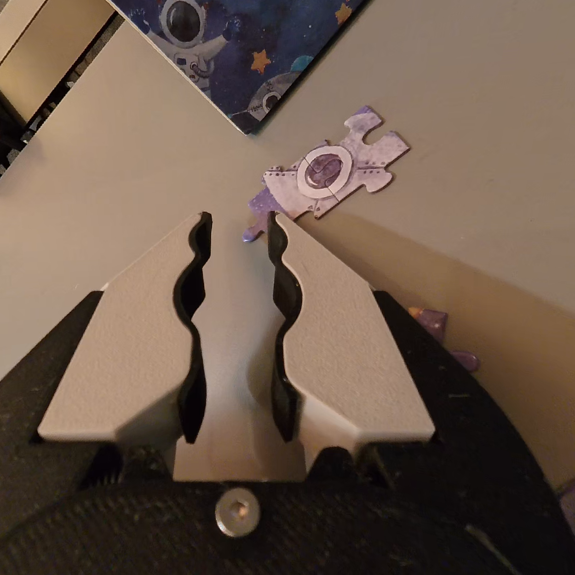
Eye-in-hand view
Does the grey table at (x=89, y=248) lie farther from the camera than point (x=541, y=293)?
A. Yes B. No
A
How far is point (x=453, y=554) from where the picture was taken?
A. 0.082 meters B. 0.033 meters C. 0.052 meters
C
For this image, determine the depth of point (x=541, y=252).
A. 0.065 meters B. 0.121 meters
B
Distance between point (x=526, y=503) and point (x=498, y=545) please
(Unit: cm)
0.9 centimeters
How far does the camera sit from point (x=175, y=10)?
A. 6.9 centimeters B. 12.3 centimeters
B
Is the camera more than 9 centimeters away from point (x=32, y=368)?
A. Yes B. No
B
